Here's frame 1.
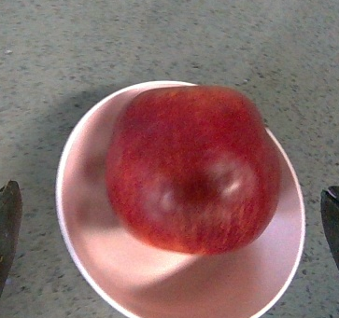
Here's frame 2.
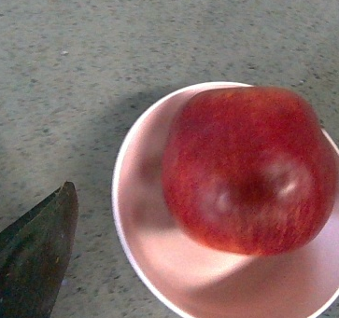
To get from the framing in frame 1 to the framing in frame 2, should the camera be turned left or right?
Left.
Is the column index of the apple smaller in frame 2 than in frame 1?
No.
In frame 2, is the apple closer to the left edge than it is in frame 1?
No.
